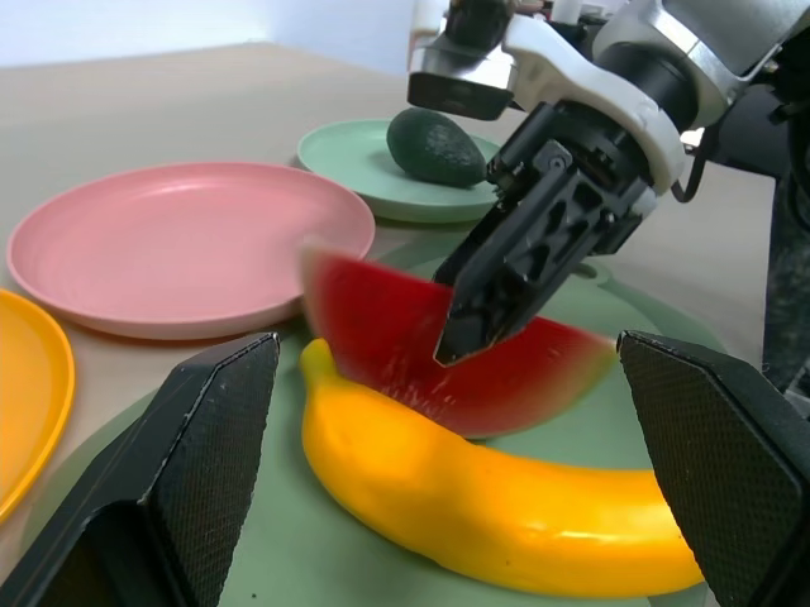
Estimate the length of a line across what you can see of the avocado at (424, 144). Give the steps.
Real size: about 8.3 cm
Endpoints: (386, 138), (483, 155)
Apparent size = sqrt((483 - 386)^2 + (155 - 138)^2) = 98 px
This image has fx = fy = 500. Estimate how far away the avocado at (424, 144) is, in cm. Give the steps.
Distance = focal length * real size / apparent size = 500 * 8.3 / 98 = 42.3 cm
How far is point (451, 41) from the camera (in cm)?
18.4
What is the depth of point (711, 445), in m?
0.072
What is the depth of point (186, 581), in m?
0.062
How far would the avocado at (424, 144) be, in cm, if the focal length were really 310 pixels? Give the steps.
Distance = focal length * real size / apparent size = 310 * 8.3 / 98 = 26.3 cm
